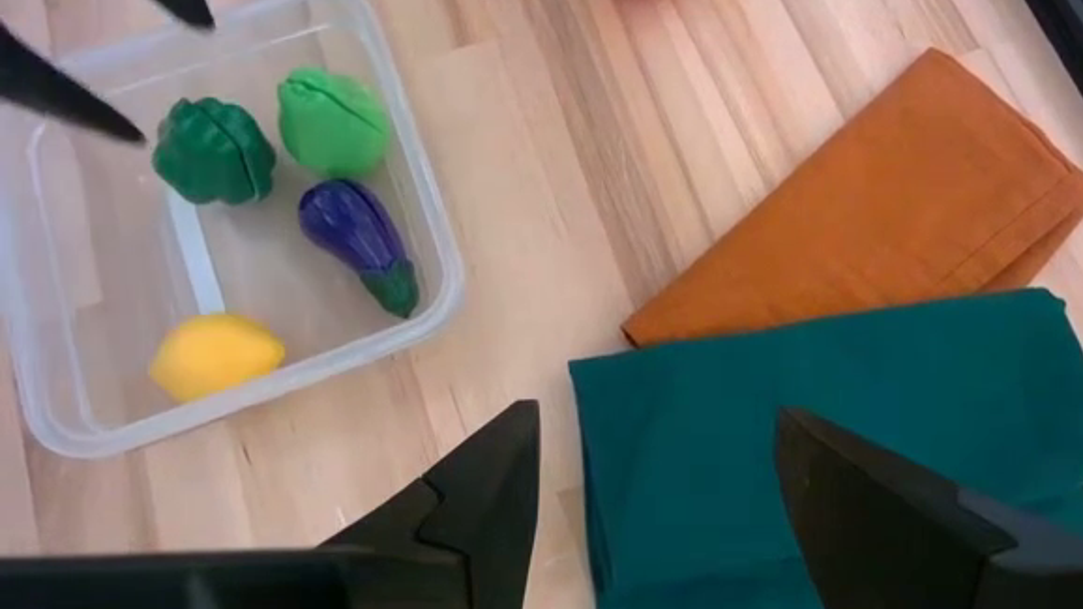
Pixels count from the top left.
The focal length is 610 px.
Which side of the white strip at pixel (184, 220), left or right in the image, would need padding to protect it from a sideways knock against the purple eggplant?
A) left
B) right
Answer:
B
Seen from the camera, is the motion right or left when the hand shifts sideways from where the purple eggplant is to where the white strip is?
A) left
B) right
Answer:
A
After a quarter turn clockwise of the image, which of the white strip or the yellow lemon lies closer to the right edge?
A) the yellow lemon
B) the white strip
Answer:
B
